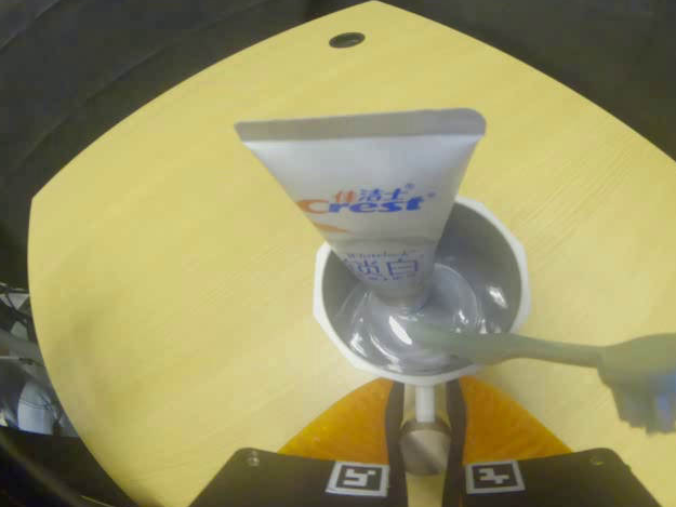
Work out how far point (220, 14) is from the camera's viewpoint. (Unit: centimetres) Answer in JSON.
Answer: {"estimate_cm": 73.7}
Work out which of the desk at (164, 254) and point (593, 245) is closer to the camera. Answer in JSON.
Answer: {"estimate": "point (593, 245)"}
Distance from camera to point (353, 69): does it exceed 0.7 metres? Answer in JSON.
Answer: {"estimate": false}
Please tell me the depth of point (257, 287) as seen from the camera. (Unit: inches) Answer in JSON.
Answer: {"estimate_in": 10.1}
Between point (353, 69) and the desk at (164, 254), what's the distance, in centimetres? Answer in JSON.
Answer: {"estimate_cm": 31.6}
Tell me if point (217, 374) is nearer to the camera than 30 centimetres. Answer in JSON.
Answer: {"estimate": true}
